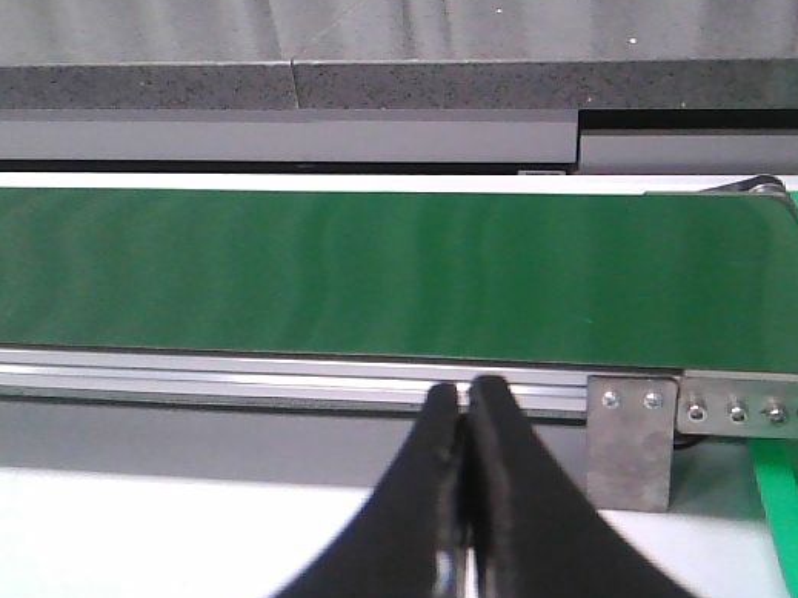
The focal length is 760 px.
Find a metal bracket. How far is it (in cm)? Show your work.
Position in the image: (628, 409)
Endpoints: (587, 442), (672, 445)
Apparent size = √((672 − 587)² + (445 − 442)²) = 85 px
Physical size ≈ 3.3 cm
Distance from the camera = focal length × physical size ÷ apparent size = 760 × 3.3 ÷ 85 = 29.5 cm
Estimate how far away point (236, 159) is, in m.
0.641
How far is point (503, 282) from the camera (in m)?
0.347
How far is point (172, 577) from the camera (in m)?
0.300
